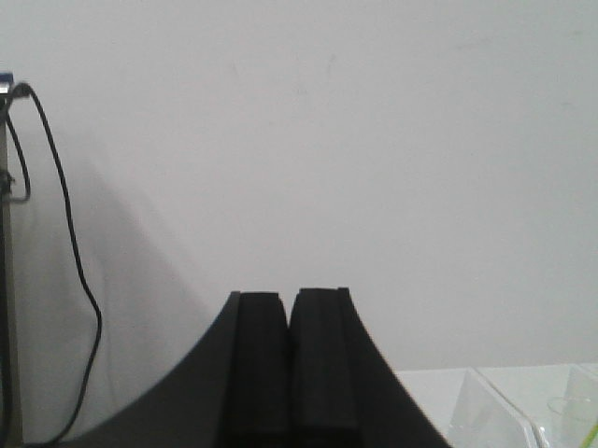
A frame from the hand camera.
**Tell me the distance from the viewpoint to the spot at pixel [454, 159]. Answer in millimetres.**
796 millimeters.

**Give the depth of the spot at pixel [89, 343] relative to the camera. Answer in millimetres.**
Roughly 801 millimeters from the viewpoint.

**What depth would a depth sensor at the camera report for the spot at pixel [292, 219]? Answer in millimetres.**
I'd say 801 millimeters.

